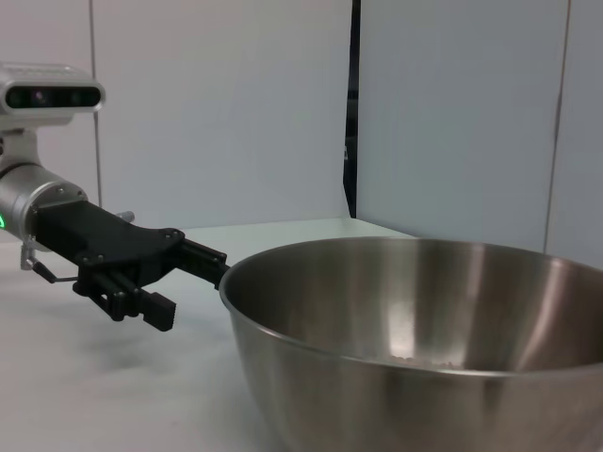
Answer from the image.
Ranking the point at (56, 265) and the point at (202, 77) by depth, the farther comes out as the point at (202, 77).
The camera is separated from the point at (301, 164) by 96.2 centimetres.
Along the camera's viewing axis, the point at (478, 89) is 74.9 centimetres out.
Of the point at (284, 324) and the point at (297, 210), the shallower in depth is the point at (284, 324).
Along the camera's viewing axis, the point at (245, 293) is 34.1 centimetres out.
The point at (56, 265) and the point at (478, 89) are 56.5 centimetres apart.
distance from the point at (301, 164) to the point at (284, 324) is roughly 61.1 centimetres
